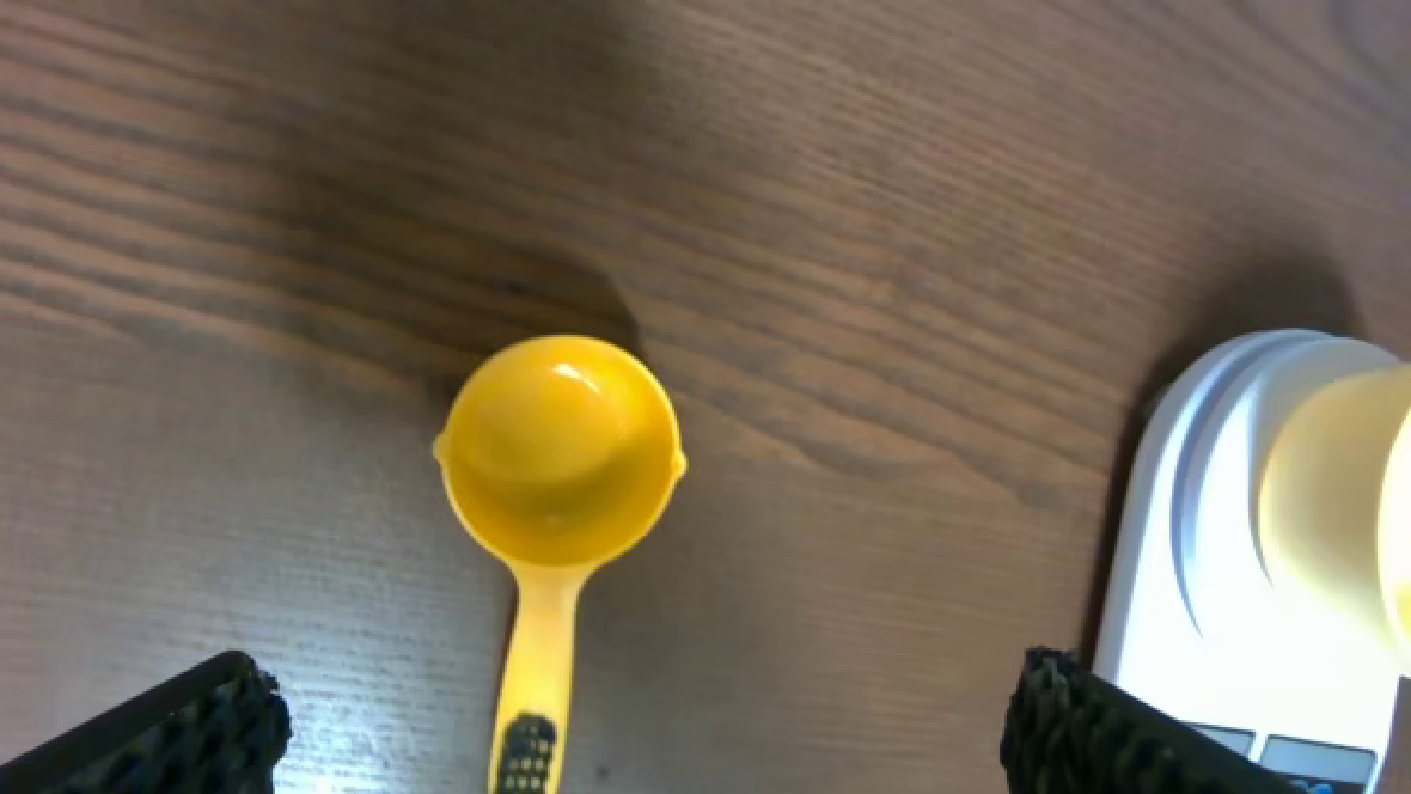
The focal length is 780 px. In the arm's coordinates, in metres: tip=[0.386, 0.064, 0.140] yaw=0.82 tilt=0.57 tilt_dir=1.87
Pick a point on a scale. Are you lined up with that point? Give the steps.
Scale: at (1228, 658)
Going straight down, the gripper lands at: (510, 567)
Offset right in the picture ~ 0.271 m
Offset up in the picture ~ -0.044 m
Picture right, in the arm's axes = (cos(yaw), sin(yaw)) = (cos(0.82), sin(0.82)) = (0.682, 0.731)
Picture up, in the arm's axes = (-sin(yaw), cos(yaw)) = (-0.731, 0.682)
Move = offset right * picture right + offset up * picture up = 0.271 * (0.682, 0.731) + (-0.044) * (-0.731, 0.682) = (0.217, 0.168) m
Goal = tip + move = (0.386, 0.064) + (0.217, 0.168) = (0.603, 0.232) m
Distance to move = sqrt(0.217**2 + 0.168**2) = 0.274 m
Lined up (within 0.02 m)? 0.274 >= 0.02, so no
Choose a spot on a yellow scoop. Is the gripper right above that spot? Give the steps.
Yellow scoop: at (558, 453)
Going straight down, the gripper lands at: (510, 567)
Offset right in the picture ~ 0.015 m
Offset up in the picture ~ 0.031 m
Picture right, in the arm's axes = (cos(yaw), sin(yaw)) = (cos(0.82), sin(0.82)) = (0.682, 0.731)
Picture up, in the arm's axes = (-sin(yaw), cos(yaw)) = (-0.731, 0.682)
Move = offset right * picture right + offset up * picture up = 0.015 * (0.682, 0.731) + 0.031 * (-0.731, 0.682) = (-0.012, 0.032) m
Goal = tip + move = (0.386, 0.064) + (-0.012, 0.032) = (0.374, 0.096) m
Distance to move = sqrt((-0.012)**2 + 0.032**2) = 0.034 m
Lined up (within 0.02 m)? 0.034 >= 0.02, so no
